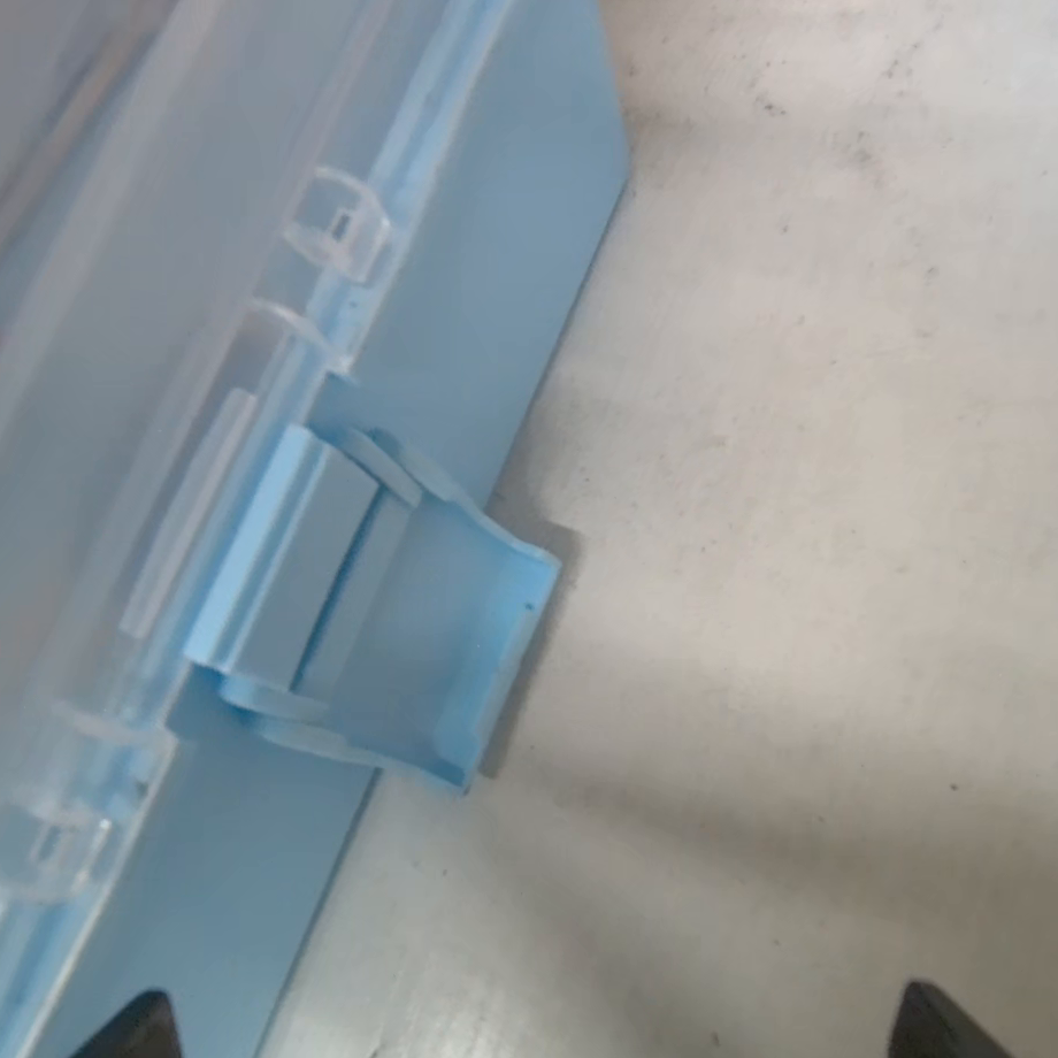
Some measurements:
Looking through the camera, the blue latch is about 5.0 inches away.
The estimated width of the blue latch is 1.9 inches.
